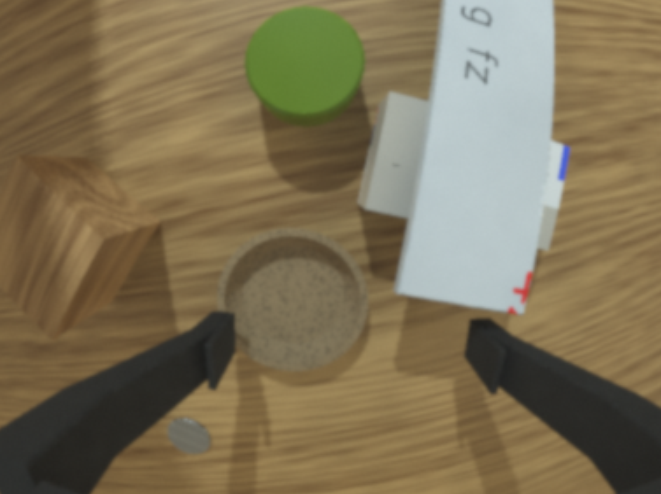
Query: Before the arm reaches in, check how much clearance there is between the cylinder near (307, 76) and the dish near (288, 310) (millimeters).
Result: 38
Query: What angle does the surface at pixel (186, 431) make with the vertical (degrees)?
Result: 89
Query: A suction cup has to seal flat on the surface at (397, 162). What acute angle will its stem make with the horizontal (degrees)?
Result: 90
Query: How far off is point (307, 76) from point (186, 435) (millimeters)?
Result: 169
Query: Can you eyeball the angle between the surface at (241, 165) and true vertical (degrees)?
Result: 90
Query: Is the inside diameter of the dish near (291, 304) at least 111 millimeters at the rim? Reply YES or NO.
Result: NO
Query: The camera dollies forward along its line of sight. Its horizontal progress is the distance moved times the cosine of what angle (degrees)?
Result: 79
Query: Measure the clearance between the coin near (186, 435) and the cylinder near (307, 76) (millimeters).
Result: 142
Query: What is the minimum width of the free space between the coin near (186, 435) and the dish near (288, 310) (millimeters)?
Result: 54
